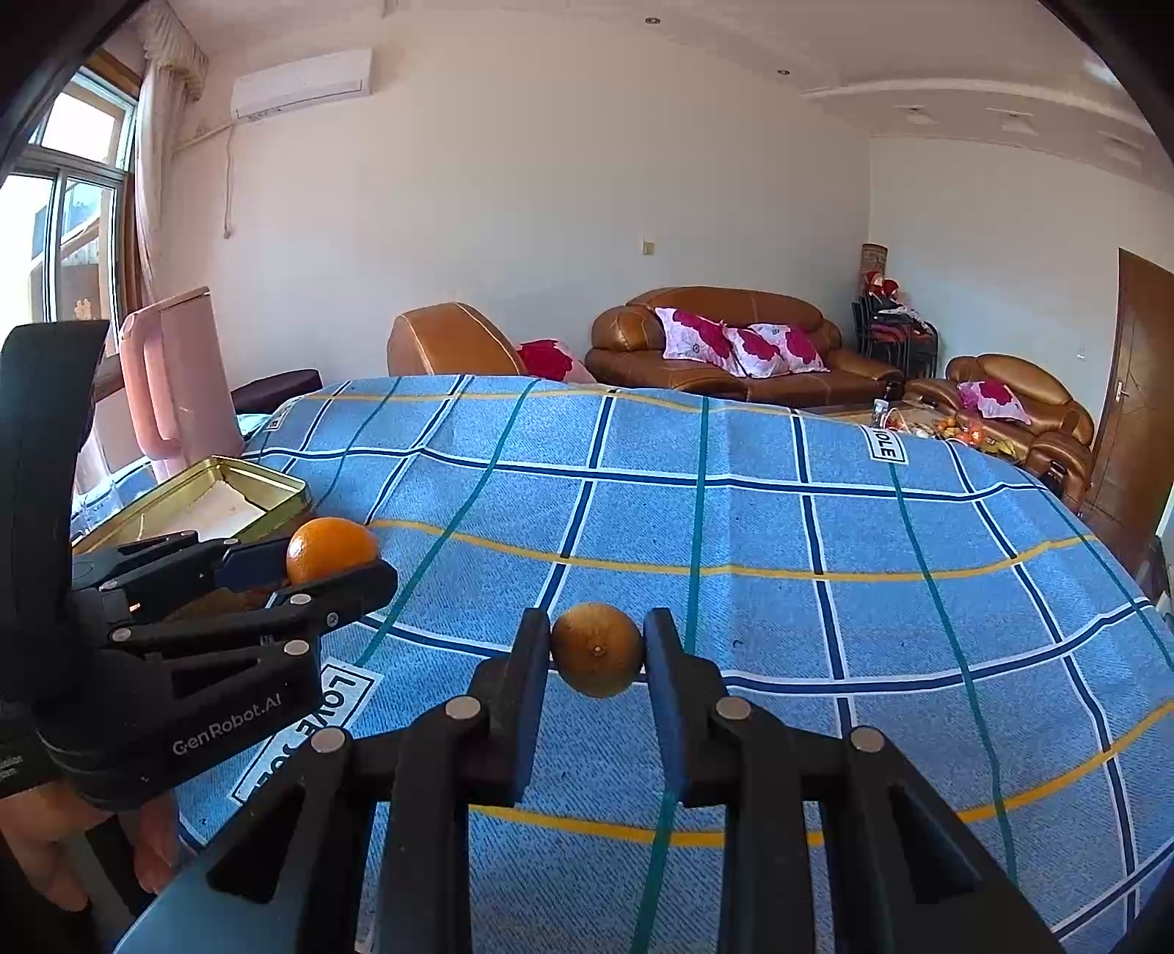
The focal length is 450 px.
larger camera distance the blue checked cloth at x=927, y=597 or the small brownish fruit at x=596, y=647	the blue checked cloth
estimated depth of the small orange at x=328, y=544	0.15 meters
